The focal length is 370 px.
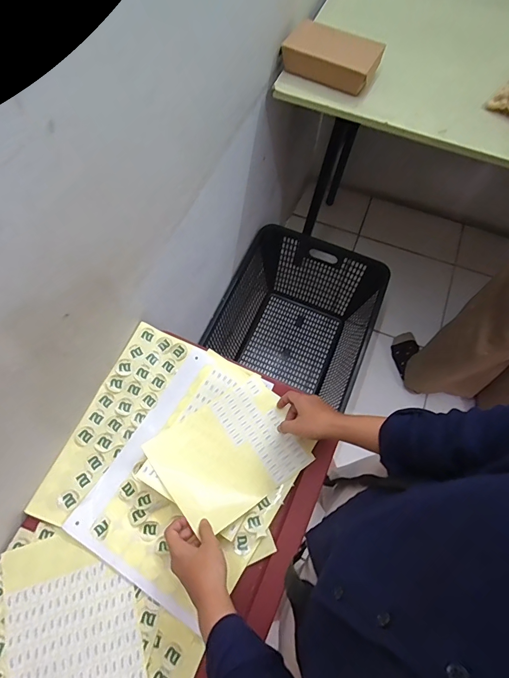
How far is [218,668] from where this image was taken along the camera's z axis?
34.6 centimetres

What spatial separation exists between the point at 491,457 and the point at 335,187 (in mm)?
1500

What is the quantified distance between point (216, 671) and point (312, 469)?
27.7cm

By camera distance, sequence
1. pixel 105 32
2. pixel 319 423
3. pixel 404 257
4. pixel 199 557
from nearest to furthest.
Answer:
pixel 199 557, pixel 319 423, pixel 105 32, pixel 404 257

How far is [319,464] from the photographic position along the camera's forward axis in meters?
0.56

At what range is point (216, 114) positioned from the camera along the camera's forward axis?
69.6 cm

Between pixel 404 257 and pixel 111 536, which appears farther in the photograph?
pixel 404 257

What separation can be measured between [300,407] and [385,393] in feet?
2.96

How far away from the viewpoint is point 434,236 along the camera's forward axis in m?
1.70

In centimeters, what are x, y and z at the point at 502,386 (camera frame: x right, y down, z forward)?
(72.7, 13.9, 107.0)

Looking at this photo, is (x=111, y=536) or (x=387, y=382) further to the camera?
(x=387, y=382)

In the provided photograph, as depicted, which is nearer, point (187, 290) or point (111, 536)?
point (111, 536)

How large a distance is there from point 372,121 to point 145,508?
82.2cm

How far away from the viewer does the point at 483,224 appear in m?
1.71

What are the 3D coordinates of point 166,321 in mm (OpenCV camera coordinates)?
(-187, -38, 772)

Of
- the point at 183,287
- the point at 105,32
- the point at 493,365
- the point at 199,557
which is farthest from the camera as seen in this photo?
the point at 493,365

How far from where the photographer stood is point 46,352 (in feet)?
1.44

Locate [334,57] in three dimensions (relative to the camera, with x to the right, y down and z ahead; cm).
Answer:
(15.7, -55.2, 71.5)

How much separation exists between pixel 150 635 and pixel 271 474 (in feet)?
0.85

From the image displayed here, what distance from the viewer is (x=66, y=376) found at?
0.51 metres

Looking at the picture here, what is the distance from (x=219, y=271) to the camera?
38.51 inches

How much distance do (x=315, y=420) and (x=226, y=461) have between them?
16.7 cm

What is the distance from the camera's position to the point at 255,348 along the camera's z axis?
140.2cm
